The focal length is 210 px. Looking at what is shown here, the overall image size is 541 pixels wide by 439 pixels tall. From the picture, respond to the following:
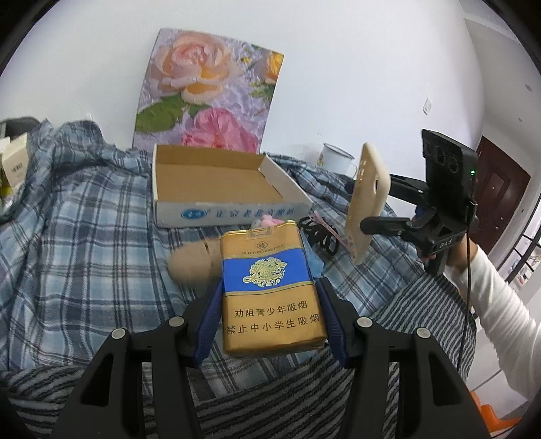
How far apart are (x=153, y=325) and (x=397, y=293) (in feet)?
1.060

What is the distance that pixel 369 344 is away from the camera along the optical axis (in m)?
0.062

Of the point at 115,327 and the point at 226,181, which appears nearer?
the point at 115,327

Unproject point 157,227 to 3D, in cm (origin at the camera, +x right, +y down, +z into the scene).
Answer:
(-13.8, 0.0, 22.6)

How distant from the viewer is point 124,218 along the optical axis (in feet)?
0.720

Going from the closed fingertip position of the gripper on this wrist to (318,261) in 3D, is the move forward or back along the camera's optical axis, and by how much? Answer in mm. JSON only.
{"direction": "forward", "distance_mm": 113}

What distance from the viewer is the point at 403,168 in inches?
39.87

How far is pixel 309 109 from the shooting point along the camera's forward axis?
0.547 meters

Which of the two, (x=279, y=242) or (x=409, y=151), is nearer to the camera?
(x=279, y=242)

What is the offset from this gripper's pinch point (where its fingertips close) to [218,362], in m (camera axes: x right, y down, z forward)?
(-0.042, 0.074, 0.008)

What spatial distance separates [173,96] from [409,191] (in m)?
0.447

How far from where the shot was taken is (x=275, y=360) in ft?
0.509

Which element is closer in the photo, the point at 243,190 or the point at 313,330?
the point at 313,330

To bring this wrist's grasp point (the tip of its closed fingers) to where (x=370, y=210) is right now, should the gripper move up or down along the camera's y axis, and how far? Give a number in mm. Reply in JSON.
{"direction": "up", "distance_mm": 51}

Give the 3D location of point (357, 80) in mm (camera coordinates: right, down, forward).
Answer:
(295, -501, 532)

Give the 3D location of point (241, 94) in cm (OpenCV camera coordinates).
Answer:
(-6.4, -29.3, 38.6)

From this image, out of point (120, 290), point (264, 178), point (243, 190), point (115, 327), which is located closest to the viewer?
point (115, 327)

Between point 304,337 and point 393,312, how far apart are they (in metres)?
0.214

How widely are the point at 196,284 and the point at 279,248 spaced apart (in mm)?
99

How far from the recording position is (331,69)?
0.473 m

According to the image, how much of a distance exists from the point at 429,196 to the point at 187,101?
450mm

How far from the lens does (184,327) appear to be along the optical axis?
7.2 centimetres

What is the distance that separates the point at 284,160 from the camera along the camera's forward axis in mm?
486

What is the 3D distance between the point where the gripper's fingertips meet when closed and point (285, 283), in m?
0.023

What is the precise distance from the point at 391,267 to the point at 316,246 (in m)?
0.159

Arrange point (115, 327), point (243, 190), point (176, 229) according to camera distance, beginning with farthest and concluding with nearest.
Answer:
1. point (243, 190)
2. point (176, 229)
3. point (115, 327)

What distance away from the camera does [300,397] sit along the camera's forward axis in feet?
0.403
